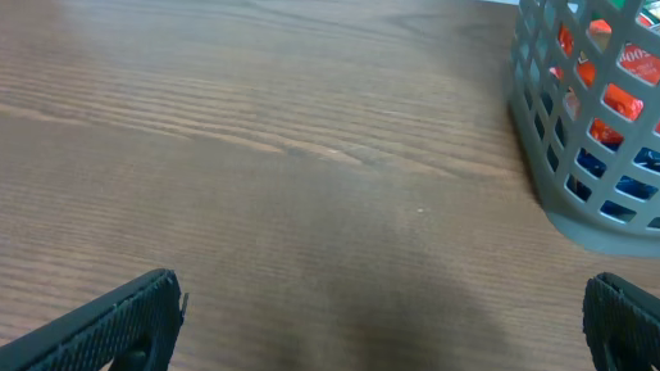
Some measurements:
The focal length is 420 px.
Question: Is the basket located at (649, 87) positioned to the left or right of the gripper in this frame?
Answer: Right.

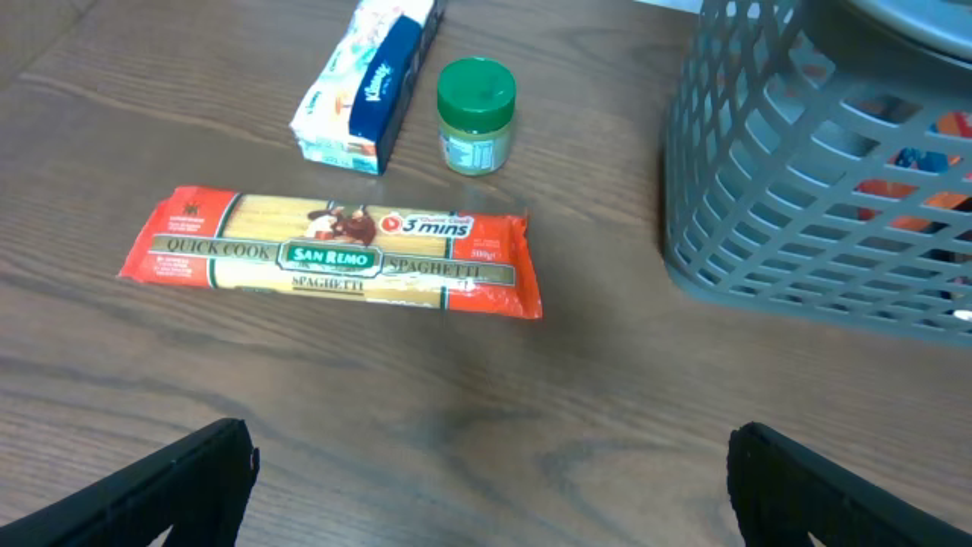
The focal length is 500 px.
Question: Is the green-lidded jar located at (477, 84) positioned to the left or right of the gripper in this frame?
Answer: Left.

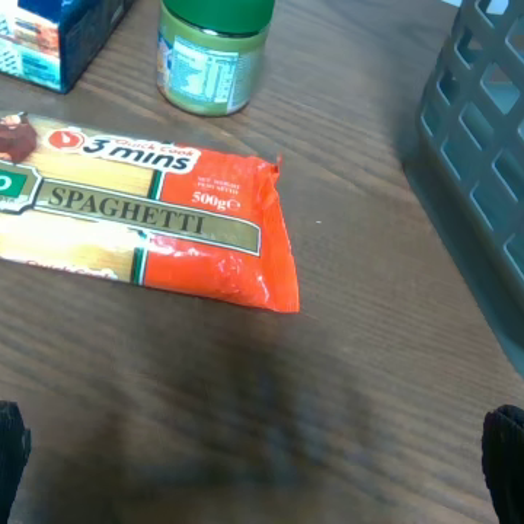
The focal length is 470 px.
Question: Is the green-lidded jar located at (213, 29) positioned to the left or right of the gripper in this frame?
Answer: Left.

